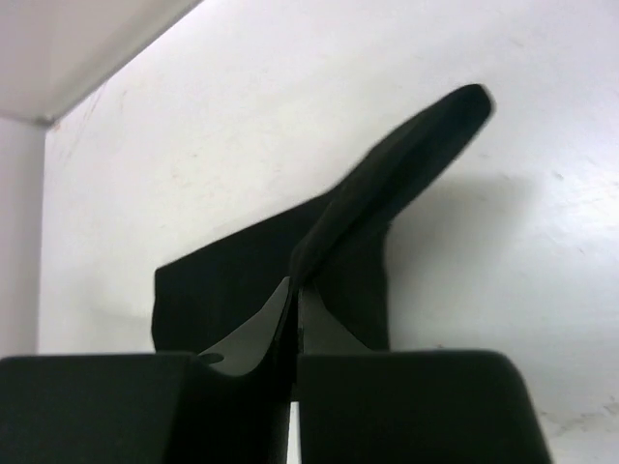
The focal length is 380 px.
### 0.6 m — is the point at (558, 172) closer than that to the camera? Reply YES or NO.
YES

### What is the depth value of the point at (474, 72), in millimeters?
262 mm

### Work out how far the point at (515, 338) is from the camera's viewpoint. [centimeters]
23.4 cm

